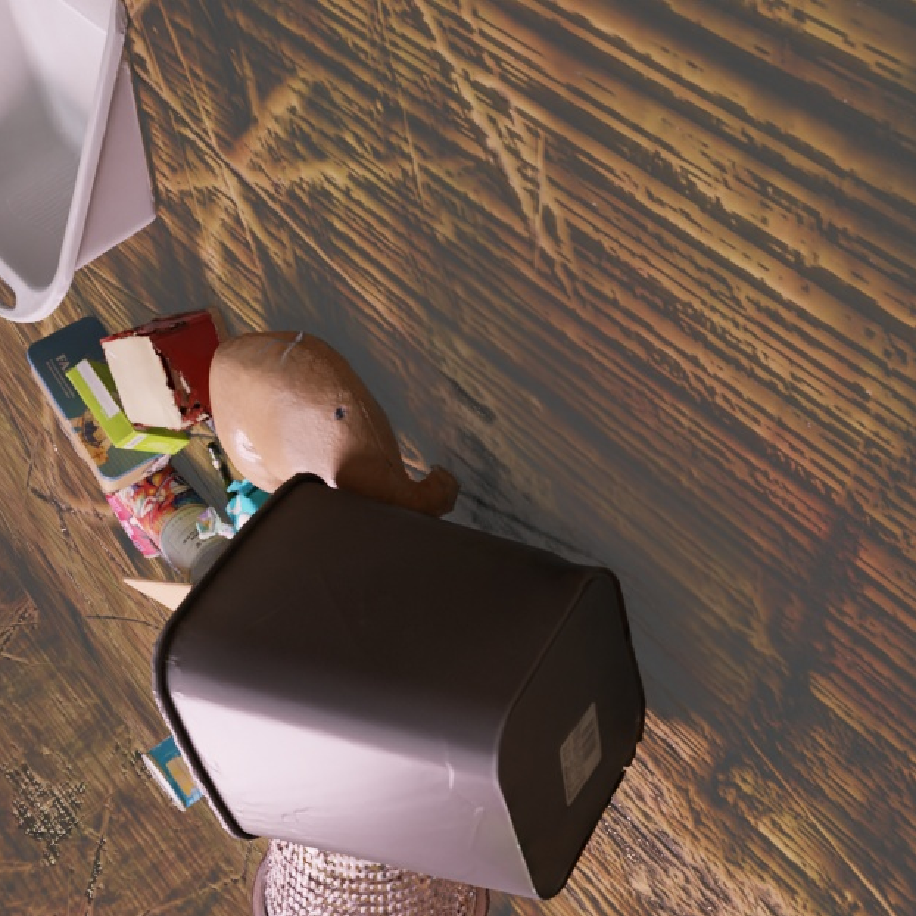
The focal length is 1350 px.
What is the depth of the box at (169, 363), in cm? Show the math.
Edges: (177, 313), (176, 431)
True size across the line of sight ≈ 9.8 cm
Size in pixels = √((177 − 176)² + (431 − 313)²) = 118 px
Depth = focal length × true size / size in pixels = 1350 × 9.8 / 118 = 112.1 cm
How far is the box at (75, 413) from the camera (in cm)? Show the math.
Edges: (59, 329), (134, 481)
True size across the line of sight ≈ 17.4 cm
Size in pixels = √((134 − 59)² + (481 − 329)²) = 169 px
Depth = focal length × true size / size in pixels = 1350 × 17.4 / 169 = 139.0 cm
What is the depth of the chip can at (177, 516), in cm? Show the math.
Edges: (113, 492), (199, 581)
True size across the line of sight ≈ 12.9 cm
Size in pixels = √((199 − 113)² + (581 − 492)²) = 124 px
Depth = focal length × true size / size in pixels = 1350 × 12.9 / 124 = 140.4 cm
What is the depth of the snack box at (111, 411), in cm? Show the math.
Edges: (67, 370), (170, 455)
True size across the line of sight ≈ 12.6 cm
Size in pixels = √((170 − 67)² + (455 − 370)²) = 134 px
Depth = focal length × true size / size in pixels = 1350 × 12.6 / 134 = 126.9 cm
